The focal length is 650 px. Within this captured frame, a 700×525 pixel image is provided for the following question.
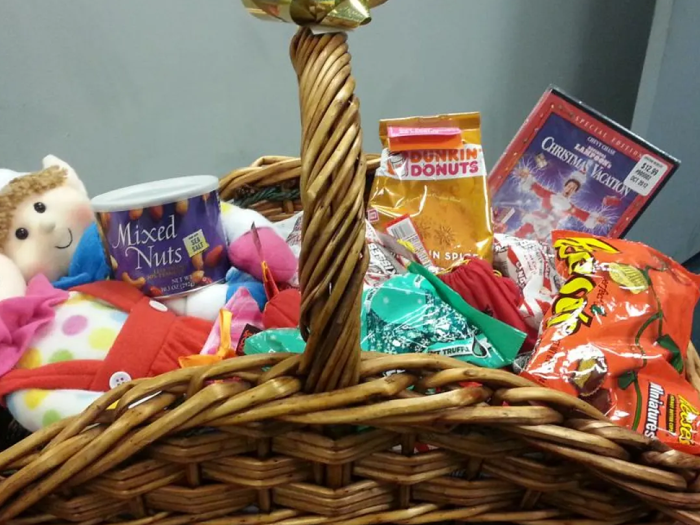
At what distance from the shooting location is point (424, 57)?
1552 millimetres

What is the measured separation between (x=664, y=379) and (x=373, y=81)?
1.09 metres

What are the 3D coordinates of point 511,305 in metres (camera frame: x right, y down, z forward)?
(0.15, 0.04, 0.61)

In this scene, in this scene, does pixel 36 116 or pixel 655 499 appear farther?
pixel 36 116

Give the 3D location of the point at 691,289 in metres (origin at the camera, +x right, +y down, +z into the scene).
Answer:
(0.30, 0.02, 0.59)

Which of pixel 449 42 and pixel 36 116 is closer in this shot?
pixel 36 116

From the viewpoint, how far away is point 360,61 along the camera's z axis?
143cm

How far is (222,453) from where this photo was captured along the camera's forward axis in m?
0.40

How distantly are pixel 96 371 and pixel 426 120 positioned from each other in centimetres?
46

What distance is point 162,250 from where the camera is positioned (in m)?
0.59

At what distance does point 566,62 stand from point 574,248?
1487 mm

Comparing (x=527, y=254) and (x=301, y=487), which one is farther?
(x=527, y=254)

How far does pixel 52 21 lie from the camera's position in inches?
39.7

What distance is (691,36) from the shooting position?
157cm

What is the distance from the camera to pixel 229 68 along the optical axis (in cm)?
124

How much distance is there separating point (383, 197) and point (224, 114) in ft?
2.01

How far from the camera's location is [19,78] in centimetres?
100

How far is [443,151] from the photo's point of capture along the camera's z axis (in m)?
0.74

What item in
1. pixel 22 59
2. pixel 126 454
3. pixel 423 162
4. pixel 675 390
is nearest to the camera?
pixel 126 454

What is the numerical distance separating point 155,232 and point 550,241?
0.41m

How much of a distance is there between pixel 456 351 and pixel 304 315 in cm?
19

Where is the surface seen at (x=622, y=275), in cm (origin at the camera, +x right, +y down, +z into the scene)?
(23, 1, 56)

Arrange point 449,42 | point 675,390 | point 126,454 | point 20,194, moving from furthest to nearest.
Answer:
point 449,42 → point 20,194 → point 675,390 → point 126,454
